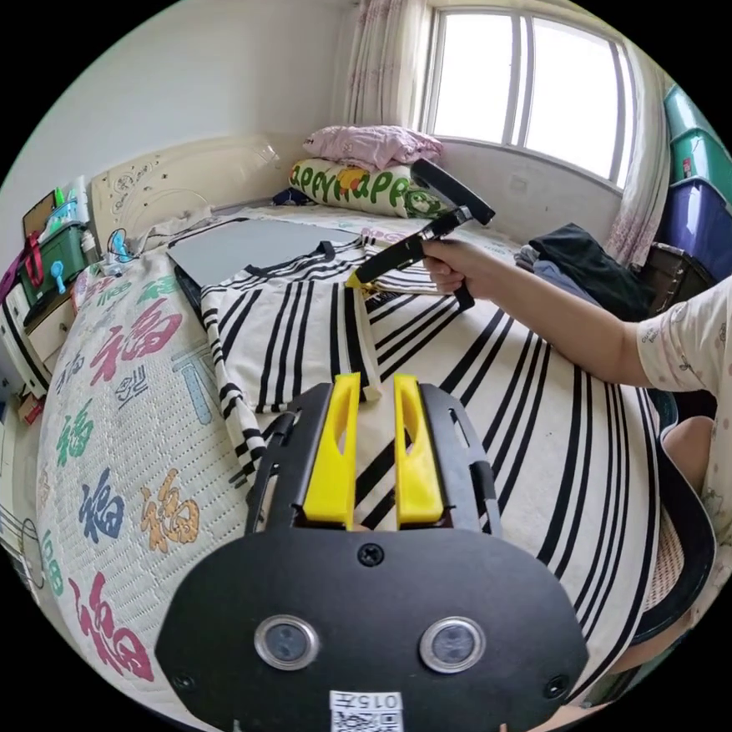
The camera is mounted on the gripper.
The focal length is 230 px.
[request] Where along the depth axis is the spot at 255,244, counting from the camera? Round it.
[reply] 29 inches
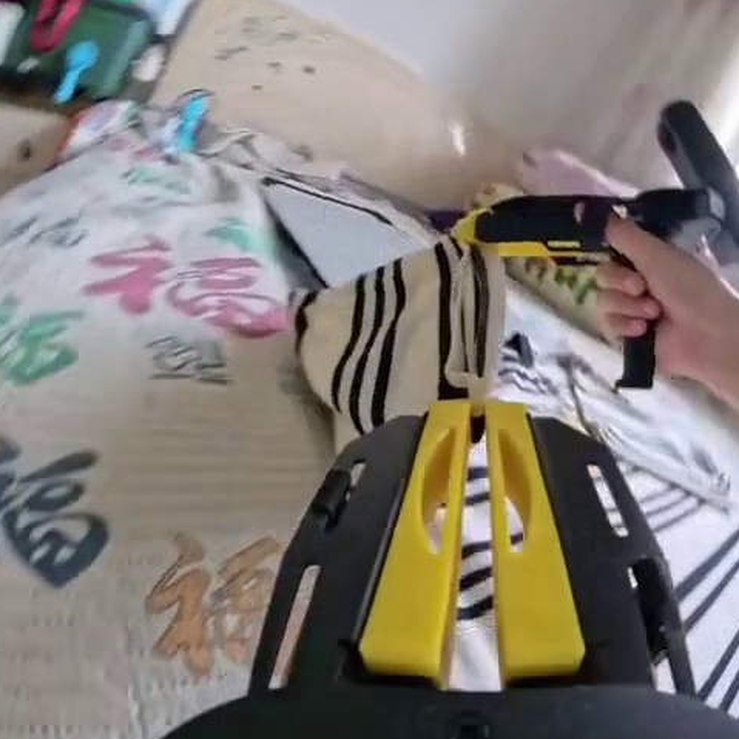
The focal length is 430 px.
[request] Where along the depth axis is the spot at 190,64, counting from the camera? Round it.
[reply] 67 inches
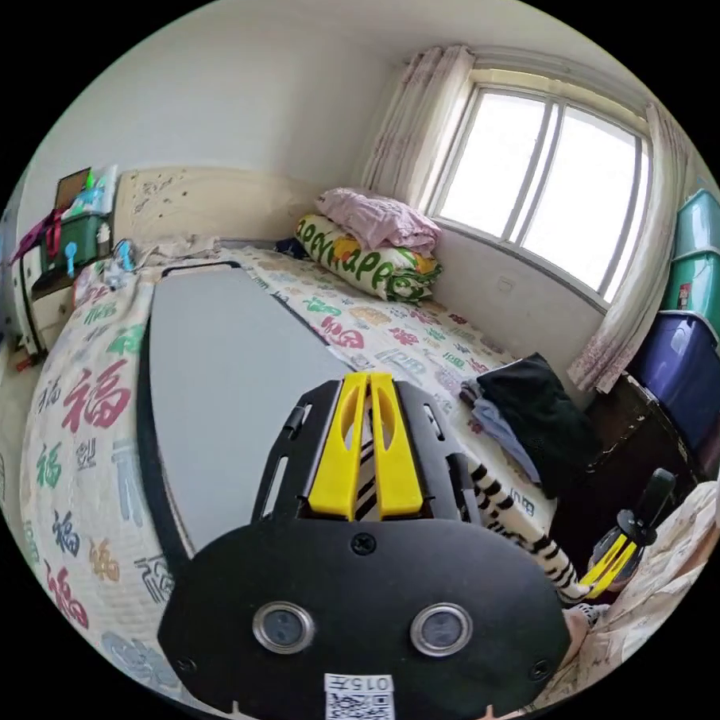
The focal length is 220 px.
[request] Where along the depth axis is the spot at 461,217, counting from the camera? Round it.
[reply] 72 inches
